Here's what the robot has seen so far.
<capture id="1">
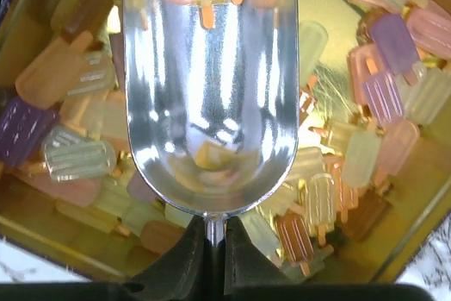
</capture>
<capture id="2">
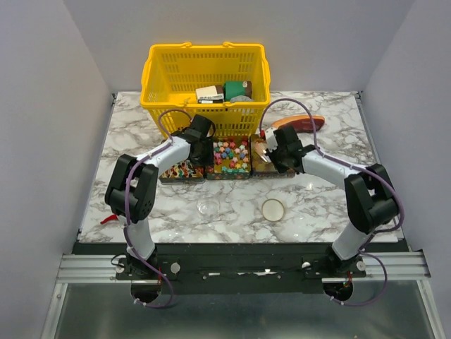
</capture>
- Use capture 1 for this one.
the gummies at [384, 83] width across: 1.6 centimetres
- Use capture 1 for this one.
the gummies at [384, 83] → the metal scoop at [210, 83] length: 9.4 centimetres
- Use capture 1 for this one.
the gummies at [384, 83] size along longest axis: 2.7 centimetres
